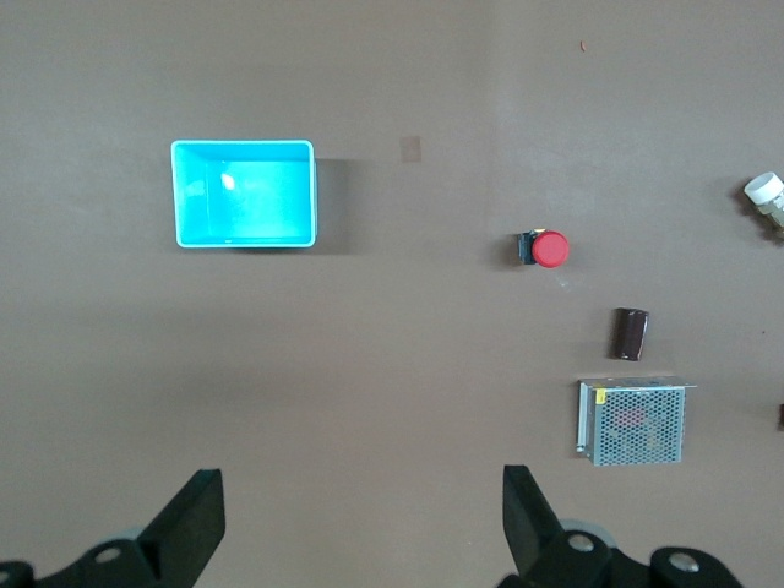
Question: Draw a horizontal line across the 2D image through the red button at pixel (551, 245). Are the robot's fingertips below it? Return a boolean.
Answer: True.

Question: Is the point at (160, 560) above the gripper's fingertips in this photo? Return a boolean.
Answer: False.

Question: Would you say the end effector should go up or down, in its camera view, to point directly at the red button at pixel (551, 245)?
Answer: Shift up, then it points at the red button at pixel (551, 245).

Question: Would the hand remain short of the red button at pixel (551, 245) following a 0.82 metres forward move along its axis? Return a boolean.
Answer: False

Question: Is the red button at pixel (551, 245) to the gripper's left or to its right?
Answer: Should be right.

